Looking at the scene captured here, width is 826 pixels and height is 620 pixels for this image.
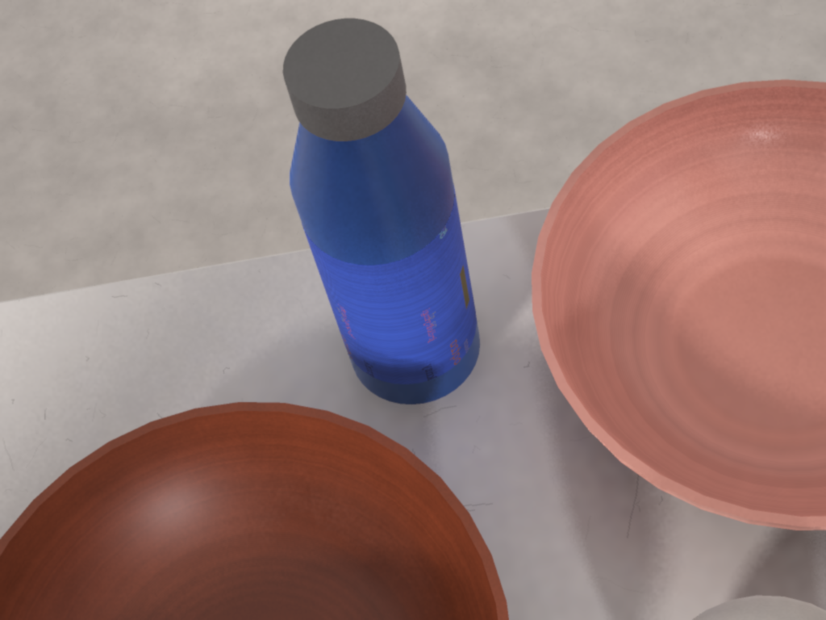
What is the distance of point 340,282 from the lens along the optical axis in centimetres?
38.3

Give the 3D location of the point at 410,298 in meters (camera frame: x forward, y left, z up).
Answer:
(0.386, 0.001, 0.003)

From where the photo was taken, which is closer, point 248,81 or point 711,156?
point 711,156

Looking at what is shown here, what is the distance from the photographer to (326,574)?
0.410 meters

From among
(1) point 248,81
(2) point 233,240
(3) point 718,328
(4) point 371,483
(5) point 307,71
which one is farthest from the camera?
(1) point 248,81

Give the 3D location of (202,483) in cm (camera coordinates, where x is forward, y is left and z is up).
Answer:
(41.0, 6.6, -5.5)

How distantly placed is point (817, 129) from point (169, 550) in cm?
25.8

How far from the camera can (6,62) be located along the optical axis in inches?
62.51

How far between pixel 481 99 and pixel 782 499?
1.109m

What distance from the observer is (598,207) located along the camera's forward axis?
0.442 meters

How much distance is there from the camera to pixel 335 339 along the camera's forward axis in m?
0.460

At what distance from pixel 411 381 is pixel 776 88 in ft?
0.519

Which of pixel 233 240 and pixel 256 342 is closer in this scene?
pixel 256 342

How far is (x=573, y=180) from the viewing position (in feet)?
1.413

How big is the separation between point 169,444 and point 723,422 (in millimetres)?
176

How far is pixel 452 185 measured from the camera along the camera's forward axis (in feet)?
1.228

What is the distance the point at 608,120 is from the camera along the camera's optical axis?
142.3 cm
